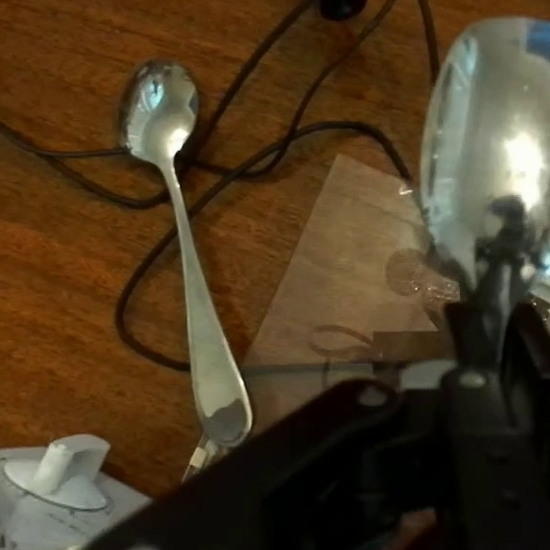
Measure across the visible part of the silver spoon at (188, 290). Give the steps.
True size ≈ 18.9 cm
Edges: (150, 62), (214, 441)
Size in pixels = √((214 − 150)² + (441 − 62)²) = 384 px
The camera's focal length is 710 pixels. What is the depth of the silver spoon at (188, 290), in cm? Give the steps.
Distance from the camera = focal length × true size ÷ size in pixels = 710 × 18.9 ÷ 384 = 34.9 cm
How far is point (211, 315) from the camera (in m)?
0.326
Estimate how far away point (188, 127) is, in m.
0.336
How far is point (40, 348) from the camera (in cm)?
34.1
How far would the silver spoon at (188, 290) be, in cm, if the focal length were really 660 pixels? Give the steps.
Distance from the camera = focal length × true size ÷ size in pixels = 660 × 18.9 ÷ 384 = 32.5 cm
